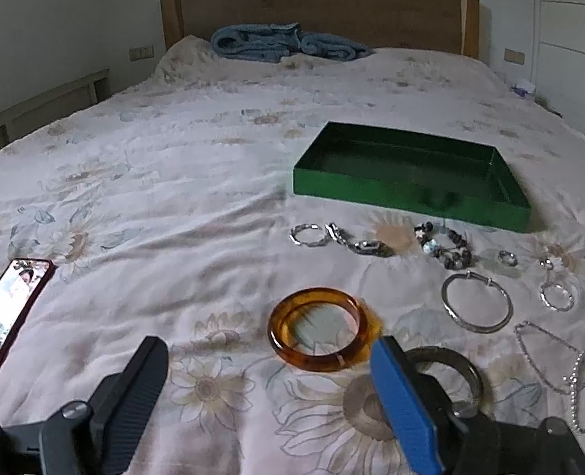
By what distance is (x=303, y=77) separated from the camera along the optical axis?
126.8 cm

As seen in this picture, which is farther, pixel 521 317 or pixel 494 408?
pixel 521 317

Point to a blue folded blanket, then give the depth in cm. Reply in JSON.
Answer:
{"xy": [286, 42], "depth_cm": 145.4}

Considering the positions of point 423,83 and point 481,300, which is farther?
point 423,83

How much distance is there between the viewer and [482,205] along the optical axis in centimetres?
36.2

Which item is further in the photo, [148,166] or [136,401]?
[148,166]

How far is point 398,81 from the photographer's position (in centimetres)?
121.9

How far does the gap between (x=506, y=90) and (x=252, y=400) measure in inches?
64.39

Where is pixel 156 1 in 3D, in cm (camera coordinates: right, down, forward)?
(-78.8, -143.8, 162.1)

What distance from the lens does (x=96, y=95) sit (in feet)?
5.919

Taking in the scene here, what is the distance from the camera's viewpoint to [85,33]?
1.538 m

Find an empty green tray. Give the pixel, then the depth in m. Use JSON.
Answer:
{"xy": [388, 197], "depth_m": 0.394}

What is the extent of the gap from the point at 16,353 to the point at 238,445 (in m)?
0.227

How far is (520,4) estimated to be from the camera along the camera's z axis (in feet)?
4.858

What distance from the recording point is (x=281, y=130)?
64.7 cm

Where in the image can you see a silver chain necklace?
[557,369]

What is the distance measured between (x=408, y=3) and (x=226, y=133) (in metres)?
1.653

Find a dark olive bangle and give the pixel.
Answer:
(472, 375)

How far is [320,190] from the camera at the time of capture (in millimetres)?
416

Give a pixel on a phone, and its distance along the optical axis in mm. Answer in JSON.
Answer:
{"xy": [3, 315], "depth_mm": 265}

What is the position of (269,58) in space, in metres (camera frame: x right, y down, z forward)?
(-0.097, -0.831, 1.457)

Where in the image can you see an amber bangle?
(303, 360)

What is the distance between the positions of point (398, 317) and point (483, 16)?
2251 millimetres
